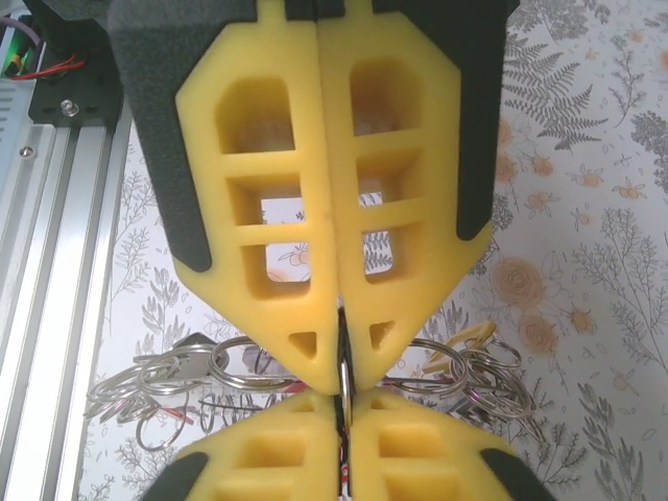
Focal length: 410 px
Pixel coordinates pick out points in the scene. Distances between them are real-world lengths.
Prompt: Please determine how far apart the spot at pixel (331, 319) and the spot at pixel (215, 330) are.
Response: 23.7 cm

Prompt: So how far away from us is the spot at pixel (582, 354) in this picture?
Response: 29.6 cm

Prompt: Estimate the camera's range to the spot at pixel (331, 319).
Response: 7.1 cm

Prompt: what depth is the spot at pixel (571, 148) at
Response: 37.0 cm

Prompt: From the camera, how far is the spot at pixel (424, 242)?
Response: 7.0 cm

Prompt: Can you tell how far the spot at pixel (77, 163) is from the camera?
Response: 33.6 cm

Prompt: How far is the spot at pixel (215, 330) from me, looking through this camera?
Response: 28.8 cm

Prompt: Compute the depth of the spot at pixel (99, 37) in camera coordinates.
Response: 35.5 cm

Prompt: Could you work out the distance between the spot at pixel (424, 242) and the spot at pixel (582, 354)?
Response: 29.1 cm

